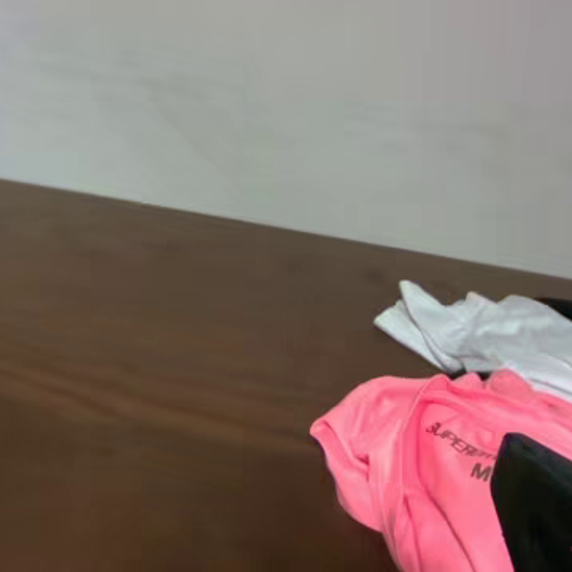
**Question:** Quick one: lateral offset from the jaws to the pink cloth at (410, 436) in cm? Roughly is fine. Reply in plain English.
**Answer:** 10 cm right to line up with the pink cloth at (410, 436).

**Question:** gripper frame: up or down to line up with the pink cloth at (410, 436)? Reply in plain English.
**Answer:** In the end effector's frame, pointing straight at the pink cloth at (410, 436) requires the gripper to move down.

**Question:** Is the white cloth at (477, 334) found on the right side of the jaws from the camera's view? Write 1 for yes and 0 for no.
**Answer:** 1

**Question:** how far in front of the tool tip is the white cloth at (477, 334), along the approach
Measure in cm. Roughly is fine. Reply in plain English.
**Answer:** That'd be 30 cm.

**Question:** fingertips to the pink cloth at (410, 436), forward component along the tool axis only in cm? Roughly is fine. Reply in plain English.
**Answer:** 16 cm or so.

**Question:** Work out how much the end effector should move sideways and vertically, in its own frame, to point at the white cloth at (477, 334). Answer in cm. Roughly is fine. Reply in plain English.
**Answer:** The alignment correction needed for the white cloth at (477, 334) in the gripper's frame is 20 cm right and 14 cm down.

